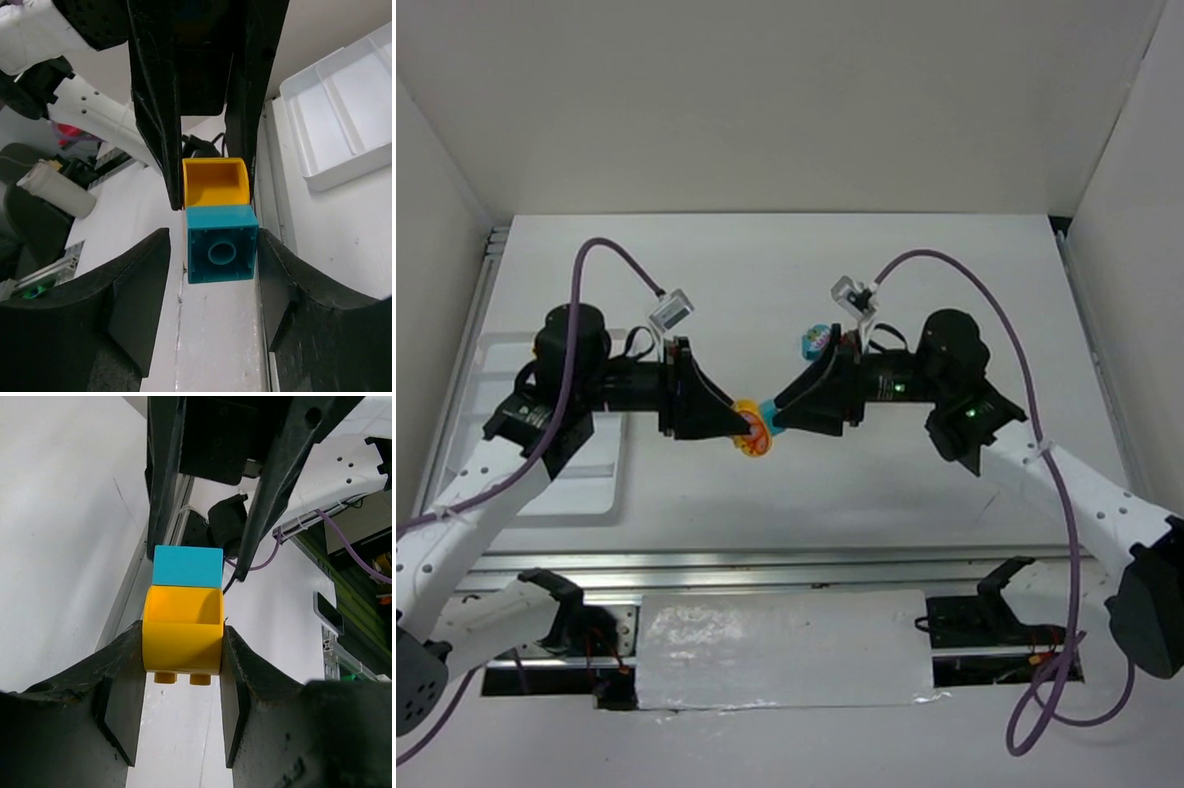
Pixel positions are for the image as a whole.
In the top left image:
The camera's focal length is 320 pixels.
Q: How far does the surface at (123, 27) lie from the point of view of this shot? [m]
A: 0.264
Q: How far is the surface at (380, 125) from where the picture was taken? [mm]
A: 465
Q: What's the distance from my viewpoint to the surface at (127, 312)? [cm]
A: 9.0
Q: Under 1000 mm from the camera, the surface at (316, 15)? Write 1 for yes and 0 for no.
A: 1
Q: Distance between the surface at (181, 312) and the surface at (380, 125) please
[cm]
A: 43.1
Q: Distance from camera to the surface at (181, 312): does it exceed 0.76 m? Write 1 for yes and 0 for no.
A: 0
